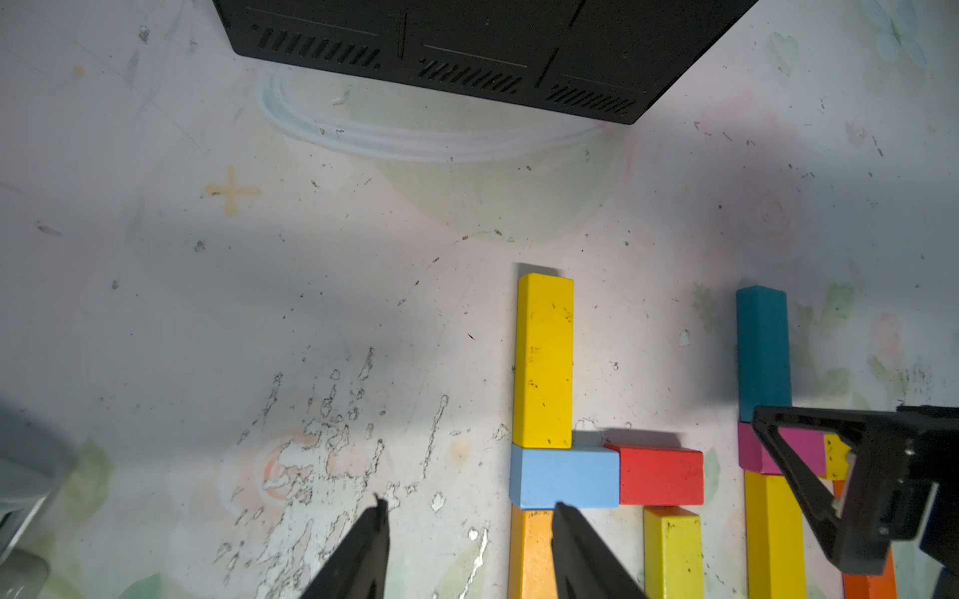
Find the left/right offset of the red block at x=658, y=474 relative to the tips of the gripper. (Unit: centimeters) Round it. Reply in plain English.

The left/right gap between the gripper fingers and the red block at x=658, y=474 measures 11 cm right.

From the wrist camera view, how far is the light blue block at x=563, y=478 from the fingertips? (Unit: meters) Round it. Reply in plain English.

Measured from the fingertips, the light blue block at x=563, y=478 is 0.10 m away.

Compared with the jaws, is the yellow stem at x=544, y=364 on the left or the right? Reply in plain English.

The side of the gripper that the yellow stem at x=544, y=364 is on is the right.

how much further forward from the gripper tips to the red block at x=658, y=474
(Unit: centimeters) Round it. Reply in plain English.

Only counting the approach direction, the red block at x=658, y=474 is forward of the fingertip plane by 7 cm.

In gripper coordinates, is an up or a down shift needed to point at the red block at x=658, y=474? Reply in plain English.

For pointing at the red block at x=658, y=474, the required vertical shift in the end effector's frame is down.

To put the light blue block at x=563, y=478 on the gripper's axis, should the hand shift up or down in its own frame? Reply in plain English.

In the tool frame, the vertical direction toward the light blue block at x=563, y=478 is down.

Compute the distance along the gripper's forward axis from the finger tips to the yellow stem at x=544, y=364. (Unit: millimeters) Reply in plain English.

Along where the gripper points, the separation between its tips and the yellow stem at x=544, y=364 is 92 mm.

